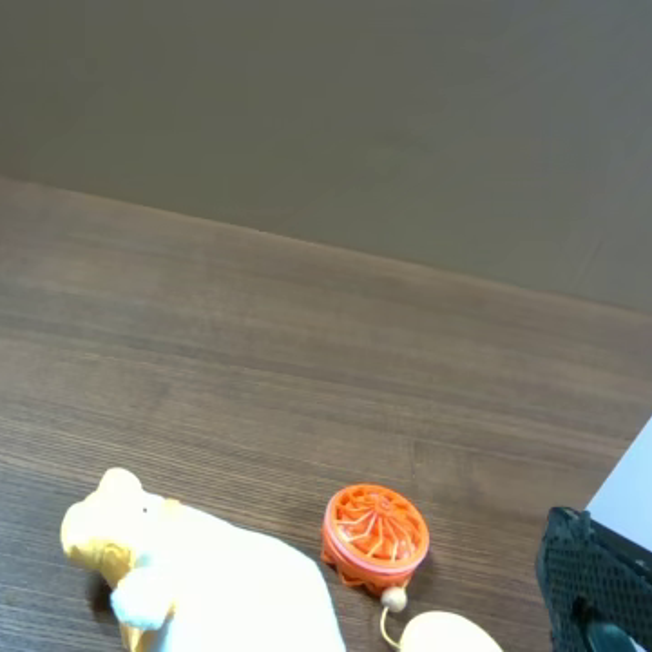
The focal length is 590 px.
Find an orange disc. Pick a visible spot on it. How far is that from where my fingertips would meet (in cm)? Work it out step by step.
Where the fingertips would meet: at (255, 534), depth: about 9.5 cm
Orange disc: at (373, 524), depth: about 28.9 cm
Ahead = object depth - fingertip depth = 28.9 - 9.5 = 19.4 cm
Right of the fingertips: about 5.6 cm
Down from the fingertips: about 6.3 cm
Straight-line distance = sqrt(ahead^2 + right^2 + down^2) = sqrt(19.4^2 + 5.6^2 + 6.3^2) = 21.2 cm
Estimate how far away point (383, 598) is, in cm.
27.4
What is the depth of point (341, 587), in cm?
28.4
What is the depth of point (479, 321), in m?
0.539
